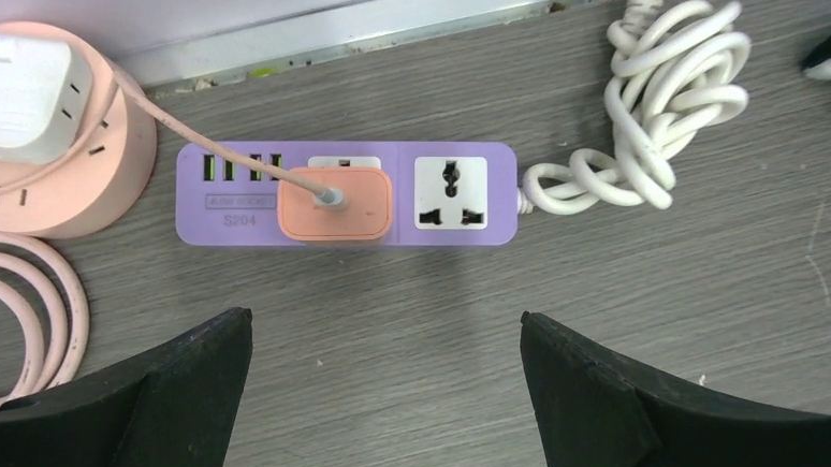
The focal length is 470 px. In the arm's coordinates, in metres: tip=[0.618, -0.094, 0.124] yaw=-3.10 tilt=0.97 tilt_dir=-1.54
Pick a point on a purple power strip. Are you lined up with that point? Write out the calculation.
Purple power strip: pixel (223, 198)
Where the gripper would land, going straight down: (386, 311)
Offset right in the picture ≈ -0.074 m
Offset up in the picture ≈ 0.052 m
Picture right, in the arm's axes = (cos(yaw), sin(yaw)) = (cos(-3.10), sin(-3.10)) = (-0.999, -0.042)
Picture up, in the arm's axes = (-sin(yaw), cos(yaw)) = (0.042, -0.999)
Move = offset right * picture right + offset up * picture up = -0.074 * (-0.999, -0.042) + 0.052 * (0.042, -0.999) = (0.076, -0.049) m
New position = tip + move = (0.618, -0.094) + (0.076, -0.049) = (0.694, -0.143) m
Length of the move = sqrt(0.076^2 + (-0.049)^2) = 0.090 m
Lined up (within 0.02 m)? 0.090 >= 0.02, so no
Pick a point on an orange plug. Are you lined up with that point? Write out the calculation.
Orange plug: pixel (311, 224)
Where the gripper would land, going straight down: (386, 311)
Offset right in the picture ≈ -0.027 m
Offset up in the picture ≈ 0.032 m
Picture right, in the arm's axes = (cos(yaw), sin(yaw)) = (cos(-3.10), sin(-3.10)) = (-0.999, -0.042)
Picture up, in the arm's axes = (-sin(yaw), cos(yaw)) = (0.042, -0.999)
Move = offset right * picture right + offset up * picture up = -0.027 * (-0.999, -0.042) + 0.032 * (0.042, -0.999) = (0.028, -0.031) m
New position = tip + move = (0.618, -0.094) + (0.028, -0.031) = (0.646, -0.125) m
Length of the move = sqrt(0.028^2 + (-0.031)^2) = 0.042 m
Lined up (within 0.02 m)? 0.042 >= 0.02, so no
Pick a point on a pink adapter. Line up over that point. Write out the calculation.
Pink adapter: pixel (62, 199)
Where the gripper would land, going straight down: (386, 311)
Offset right in the picture ≈ -0.149 m
Offset up in the picture ≈ 0.052 m
Picture right, in the arm's axes = (cos(yaw), sin(yaw)) = (cos(-3.10), sin(-3.10)) = (-0.999, -0.042)
Picture up, in the arm's axes = (-sin(yaw), cos(yaw)) = (0.042, -0.999)
Move = offset right * picture right + offset up * picture up = -0.149 * (-0.999, -0.042) + 0.052 * (0.042, -0.999) = (0.151, -0.046) m
New position = tip + move = (0.618, -0.094) + (0.151, -0.046) = (0.769, -0.140) m
Length of the move = sqrt(0.151^2 + (-0.046)^2) = 0.158 m
Lined up already (within 0.02 m)? 0.158 >= 0.02, so no
